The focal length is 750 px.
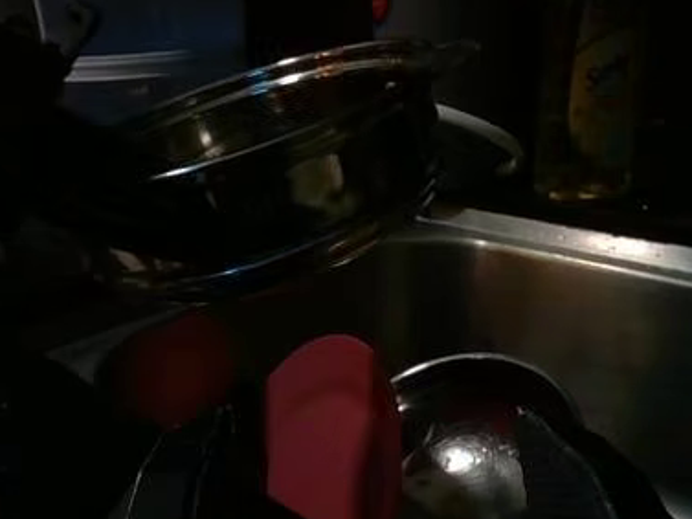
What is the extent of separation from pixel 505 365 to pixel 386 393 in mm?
106

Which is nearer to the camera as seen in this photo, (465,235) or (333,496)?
(333,496)

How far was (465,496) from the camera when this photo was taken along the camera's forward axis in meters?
0.44

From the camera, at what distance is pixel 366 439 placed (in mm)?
389

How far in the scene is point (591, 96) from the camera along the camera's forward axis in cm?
54.8

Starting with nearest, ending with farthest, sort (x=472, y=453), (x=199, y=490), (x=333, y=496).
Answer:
(x=199, y=490) < (x=333, y=496) < (x=472, y=453)

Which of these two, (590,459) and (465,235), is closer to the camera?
(590,459)

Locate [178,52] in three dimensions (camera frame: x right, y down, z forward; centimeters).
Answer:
(-17.2, -21.1, 77.6)

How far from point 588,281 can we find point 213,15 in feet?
1.65

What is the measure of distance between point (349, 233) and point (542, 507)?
165mm

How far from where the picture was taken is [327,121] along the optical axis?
241 mm

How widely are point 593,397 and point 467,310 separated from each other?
11.5 centimetres

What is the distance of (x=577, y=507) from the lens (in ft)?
0.28

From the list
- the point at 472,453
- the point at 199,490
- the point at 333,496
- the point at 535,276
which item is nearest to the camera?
the point at 199,490

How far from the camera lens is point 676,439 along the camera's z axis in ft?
1.67

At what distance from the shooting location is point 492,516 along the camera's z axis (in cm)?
42.2

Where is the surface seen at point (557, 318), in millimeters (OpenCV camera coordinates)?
(153, 43, 545)

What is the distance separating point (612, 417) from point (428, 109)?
1.125ft

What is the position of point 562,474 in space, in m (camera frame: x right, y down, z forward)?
(0.027, 0.027, 0.092)

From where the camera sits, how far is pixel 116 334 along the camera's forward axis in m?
0.47

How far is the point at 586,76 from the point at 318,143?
36.5 cm

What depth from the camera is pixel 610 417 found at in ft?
1.75
